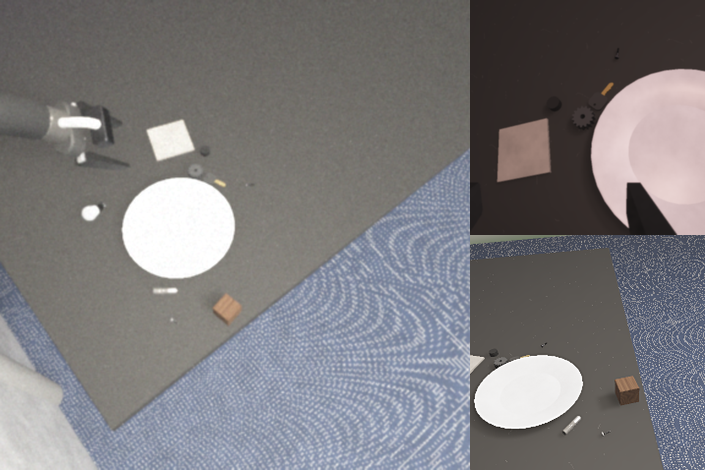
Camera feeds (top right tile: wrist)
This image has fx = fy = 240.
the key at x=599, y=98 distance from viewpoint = 0.368 meters
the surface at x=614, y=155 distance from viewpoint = 0.322 meters
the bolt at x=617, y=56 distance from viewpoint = 0.384 meters
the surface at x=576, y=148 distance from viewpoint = 0.353 meters
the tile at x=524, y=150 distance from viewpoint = 0.370 meters
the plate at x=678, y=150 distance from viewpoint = 0.306 meters
